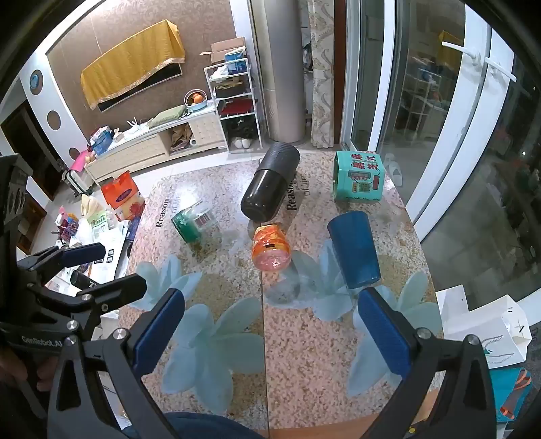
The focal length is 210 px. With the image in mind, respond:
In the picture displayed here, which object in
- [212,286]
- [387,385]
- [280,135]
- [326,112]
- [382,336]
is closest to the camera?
[382,336]

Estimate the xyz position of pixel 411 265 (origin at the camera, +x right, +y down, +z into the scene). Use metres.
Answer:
(0.264, 0.068, 0.326)

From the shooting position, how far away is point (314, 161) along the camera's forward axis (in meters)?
0.49

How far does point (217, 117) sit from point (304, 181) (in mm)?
1394

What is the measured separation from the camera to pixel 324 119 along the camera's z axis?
140.3 centimetres

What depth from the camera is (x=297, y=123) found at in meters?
1.57

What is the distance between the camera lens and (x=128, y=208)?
79.4 cm

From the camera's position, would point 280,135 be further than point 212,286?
Yes

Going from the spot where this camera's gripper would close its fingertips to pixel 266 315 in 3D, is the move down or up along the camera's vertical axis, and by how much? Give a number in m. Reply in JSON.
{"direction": "down", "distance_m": 0.102}

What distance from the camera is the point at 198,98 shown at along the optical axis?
55.59 inches

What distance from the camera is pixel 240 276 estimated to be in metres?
0.36

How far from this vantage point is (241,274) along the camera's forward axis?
0.36 meters

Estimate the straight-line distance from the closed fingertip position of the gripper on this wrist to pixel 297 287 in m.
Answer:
0.22

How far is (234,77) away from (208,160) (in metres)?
0.77

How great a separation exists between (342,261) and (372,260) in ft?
0.16

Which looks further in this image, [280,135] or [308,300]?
[280,135]

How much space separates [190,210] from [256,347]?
27.0 centimetres

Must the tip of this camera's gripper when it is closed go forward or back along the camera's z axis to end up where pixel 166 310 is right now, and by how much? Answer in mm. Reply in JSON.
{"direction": "back", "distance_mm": 41}

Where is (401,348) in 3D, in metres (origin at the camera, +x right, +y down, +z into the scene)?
(0.053, 0.049, 0.063)

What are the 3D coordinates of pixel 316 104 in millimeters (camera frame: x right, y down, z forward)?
(333, -934, 1318)

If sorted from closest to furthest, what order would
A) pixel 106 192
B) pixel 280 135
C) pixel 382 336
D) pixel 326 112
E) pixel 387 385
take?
pixel 382 336
pixel 387 385
pixel 106 192
pixel 326 112
pixel 280 135

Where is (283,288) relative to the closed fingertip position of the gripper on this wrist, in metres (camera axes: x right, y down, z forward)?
(0.018, 0.062, 0.209)

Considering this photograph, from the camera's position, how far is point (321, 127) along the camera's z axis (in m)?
1.47

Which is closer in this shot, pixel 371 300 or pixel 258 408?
pixel 371 300

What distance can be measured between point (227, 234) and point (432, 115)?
219.5 centimetres

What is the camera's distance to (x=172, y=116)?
4.767ft

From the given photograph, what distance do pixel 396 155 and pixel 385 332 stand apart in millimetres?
1916
